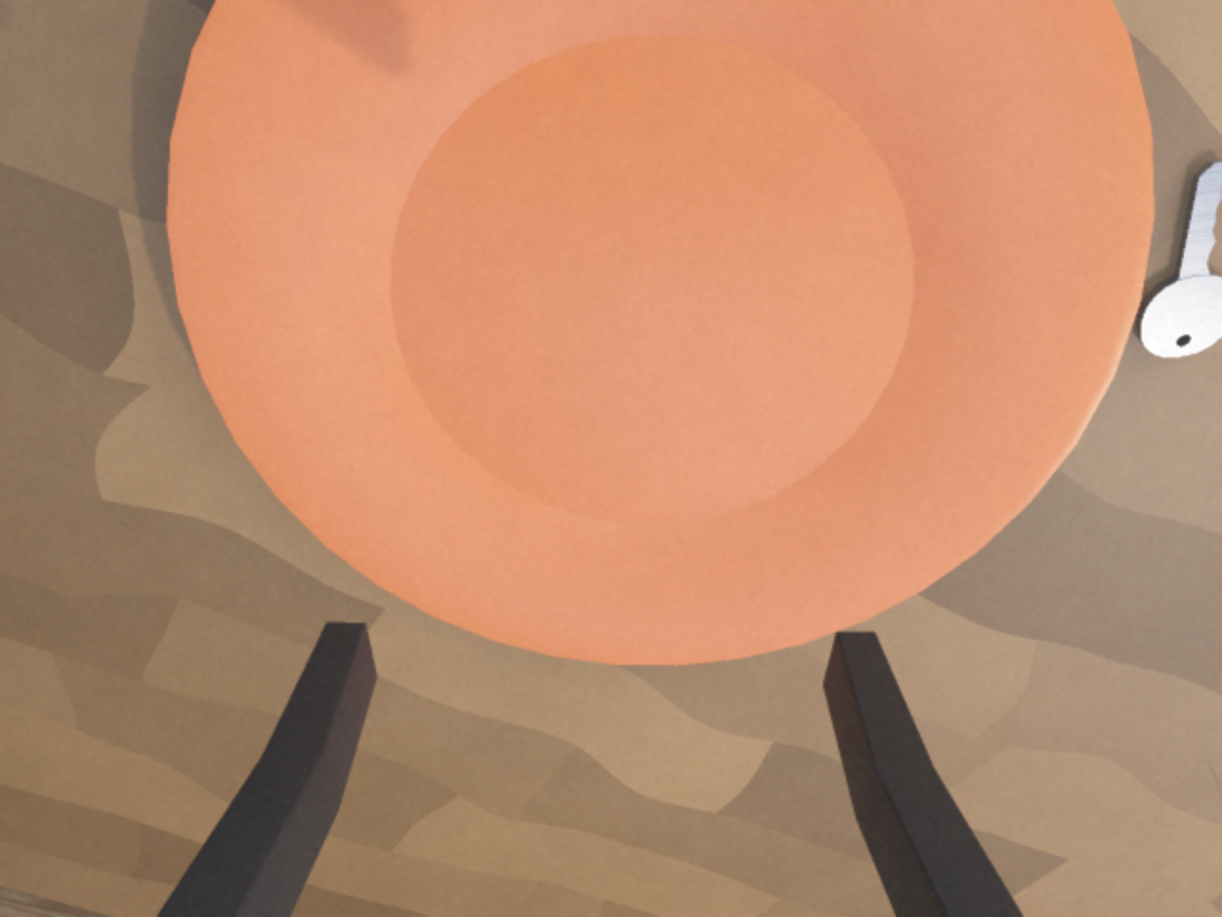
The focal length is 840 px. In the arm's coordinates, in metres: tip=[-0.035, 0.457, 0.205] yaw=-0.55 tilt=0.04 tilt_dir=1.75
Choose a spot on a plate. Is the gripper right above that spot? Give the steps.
Plate: pixel (659, 295)
Spot straight below the gripper: (619, 335)
Gap right in the picture: about 0.010 m
Gap up in the picture: about 0.012 m
Picture right, in the arm's axes = (cos(yaw), sin(yaw)) = (cos(-0.55), sin(-0.55)) = (0.853, -0.523)
Picture up, in the arm's axes = (-sin(yaw), cos(yaw)) = (0.523, 0.853)
Move = gap right * picture right + gap up * picture up = 0.010 * (0.853, -0.523) + 0.012 * (0.523, 0.853) = (0.015, 0.005) m
Goal = tip + move = (-0.035, 0.457) + (0.015, 0.005) = (-0.020, 0.462) m
Length of the move = sqrt(0.015^2 + 0.005^2) = 0.016 m
Lined up (within 0.02 m)? 0.016 < 0.02, so yes
